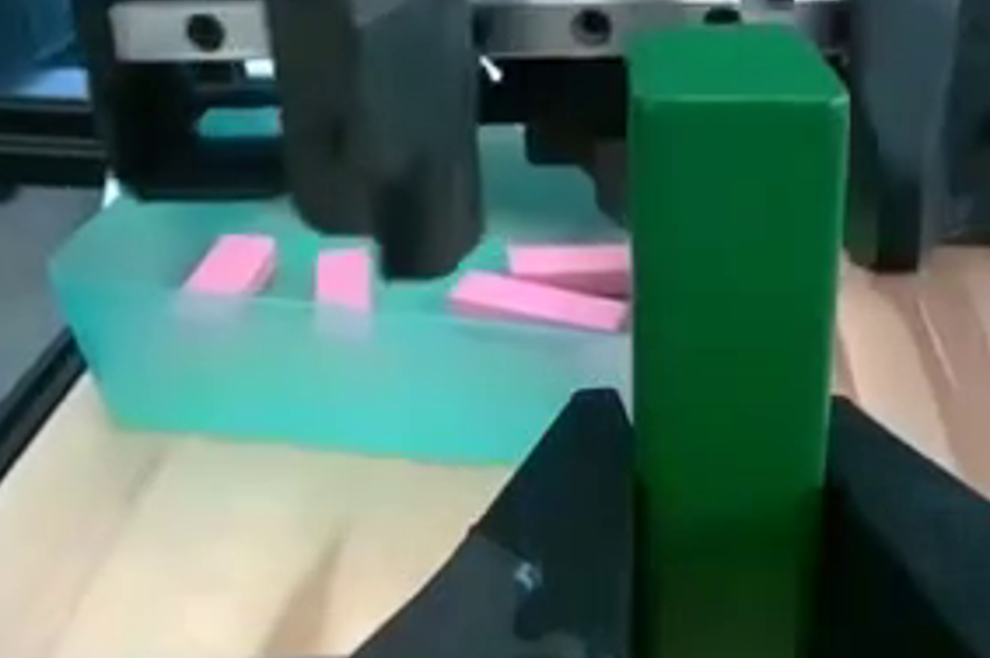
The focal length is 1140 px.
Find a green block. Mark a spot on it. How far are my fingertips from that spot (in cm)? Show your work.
Where the fingertips would meet: at (761, 444), depth ≈ 10.9 cm
Green block: at (739, 127), depth ≈ 7.4 cm
Ahead = object depth − fingertip depth = 7.4 − 10.9 = -3.5 cm
Right of the fingertips ≈ -0.5 cm
Down from the fingertips ≈ -2.6 cm
Distance = √(ahead² + right² + down²) = √((-3.5)² + (-0.5)² + (-2.6)²) = 4.4 cm
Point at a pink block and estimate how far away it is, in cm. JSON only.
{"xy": [232, 250], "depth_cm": 50.7}
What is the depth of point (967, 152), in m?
0.163
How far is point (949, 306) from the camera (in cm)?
54.9
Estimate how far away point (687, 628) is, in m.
0.085
